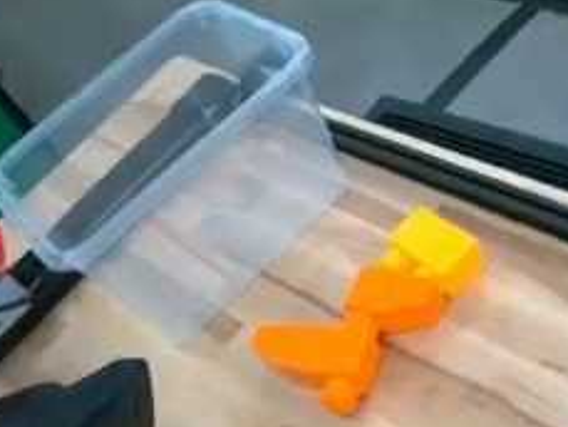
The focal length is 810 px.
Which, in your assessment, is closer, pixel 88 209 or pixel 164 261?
pixel 164 261

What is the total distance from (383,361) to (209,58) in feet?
1.14

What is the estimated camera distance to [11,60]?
3.32 metres

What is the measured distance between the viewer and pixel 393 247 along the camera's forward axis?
61.7 centimetres

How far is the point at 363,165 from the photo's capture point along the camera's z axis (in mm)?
732

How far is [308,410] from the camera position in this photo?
584mm

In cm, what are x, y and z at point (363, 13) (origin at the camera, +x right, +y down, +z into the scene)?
(24.7, -60.3, 248.3)

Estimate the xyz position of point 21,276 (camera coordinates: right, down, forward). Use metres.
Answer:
(-0.253, 0.062, 0.807)

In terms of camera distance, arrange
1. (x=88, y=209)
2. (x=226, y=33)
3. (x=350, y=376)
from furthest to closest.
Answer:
(x=88, y=209)
(x=226, y=33)
(x=350, y=376)

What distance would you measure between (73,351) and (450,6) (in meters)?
1.87

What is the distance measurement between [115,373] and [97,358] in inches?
25.19

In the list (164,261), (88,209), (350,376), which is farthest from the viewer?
(88,209)

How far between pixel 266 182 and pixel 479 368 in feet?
0.74

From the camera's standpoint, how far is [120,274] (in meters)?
0.61

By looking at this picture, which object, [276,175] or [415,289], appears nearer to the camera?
[415,289]

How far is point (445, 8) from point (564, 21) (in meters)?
0.38

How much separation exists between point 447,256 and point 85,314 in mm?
358

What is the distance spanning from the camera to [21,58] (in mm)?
3290

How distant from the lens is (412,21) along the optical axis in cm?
234.8

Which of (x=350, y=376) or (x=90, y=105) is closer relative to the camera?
(x=350, y=376)

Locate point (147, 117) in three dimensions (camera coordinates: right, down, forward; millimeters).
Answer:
(-126, -89, 783)

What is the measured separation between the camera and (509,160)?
1104 mm

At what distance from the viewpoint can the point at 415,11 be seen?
238.0 cm
